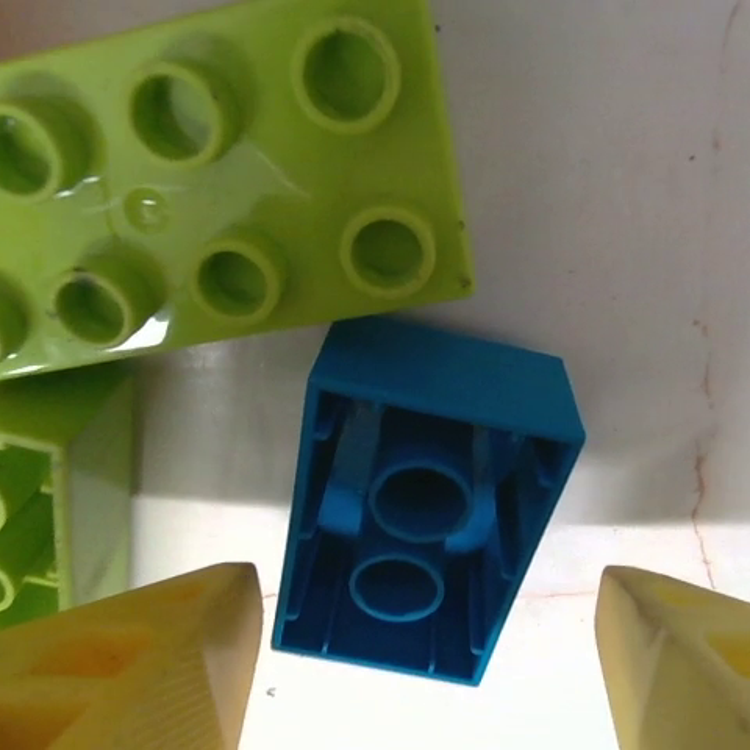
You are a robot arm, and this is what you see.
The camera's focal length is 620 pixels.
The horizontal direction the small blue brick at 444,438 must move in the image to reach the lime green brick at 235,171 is left.
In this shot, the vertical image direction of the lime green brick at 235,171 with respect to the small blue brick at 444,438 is up.
